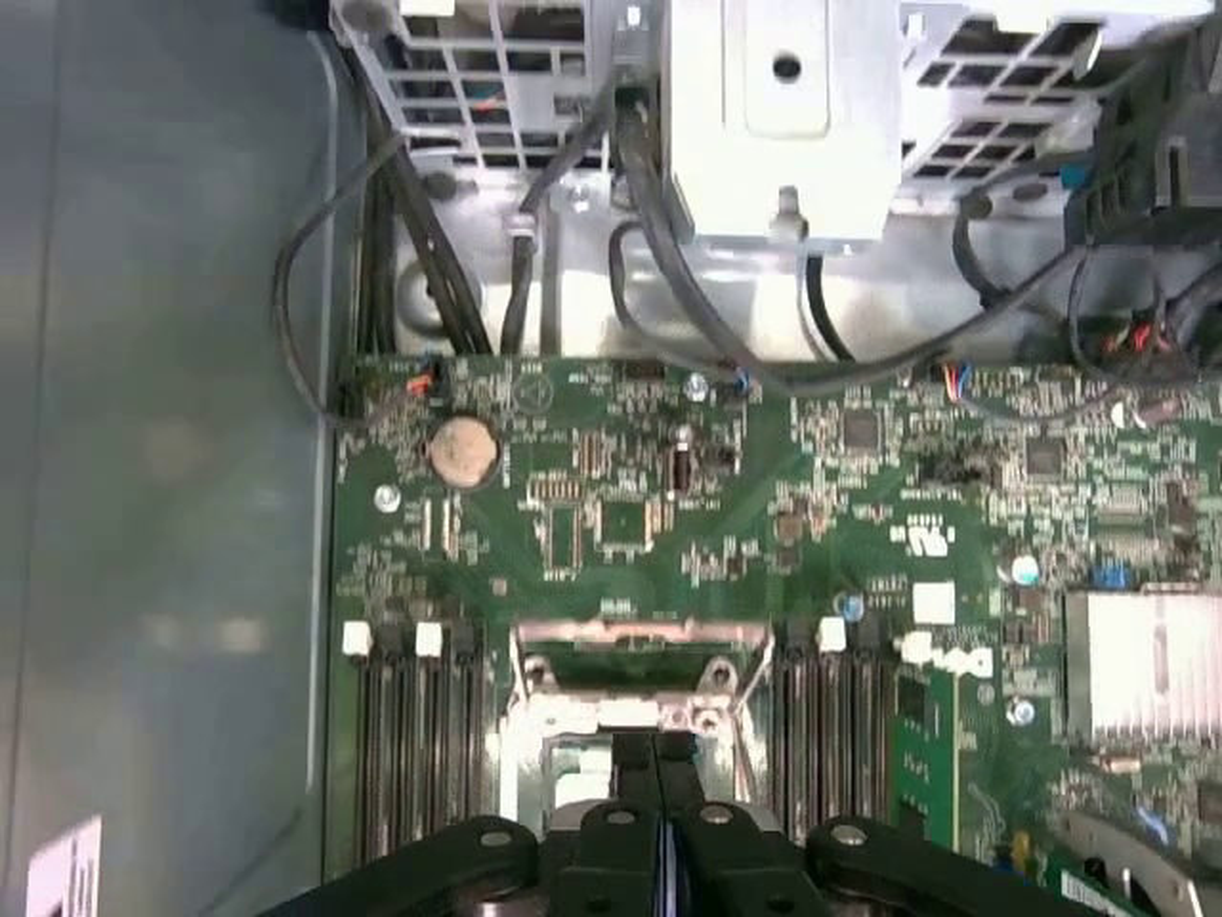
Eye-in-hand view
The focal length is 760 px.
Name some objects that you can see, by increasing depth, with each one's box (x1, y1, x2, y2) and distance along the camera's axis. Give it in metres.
black cable: [615, 109, 1083, 395]; 0.169 m
black cable: [500, 82, 613, 355]; 0.211 m
black cable: [271, 134, 409, 432]; 0.222 m
silver heat sink: [1065, 592, 1222, 741]; 0.223 m
black memory slot: [372, 663, 399, 858]; 0.223 m
black memory slot: [405, 659, 433, 842]; 0.224 m
black memory slot: [873, 661, 895, 820]; 0.224 m
black memory slot: [462, 657, 485, 816]; 0.225 m
black cable: [1167, 264, 1222, 348]; 0.225 m
black memory slot: [783, 655, 819, 837]; 0.226 m
black cable: [953, 153, 1088, 309]; 0.227 m
black memory slot: [850, 655, 876, 818]; 0.227 m
black memory slot: [815, 655, 846, 820]; 0.227 m
green circuit board: [328, 357, 1222, 873]; 0.232 m
black cable: [607, 222, 741, 382]; 0.235 m
black cable: [804, 256, 855, 363]; 0.240 m

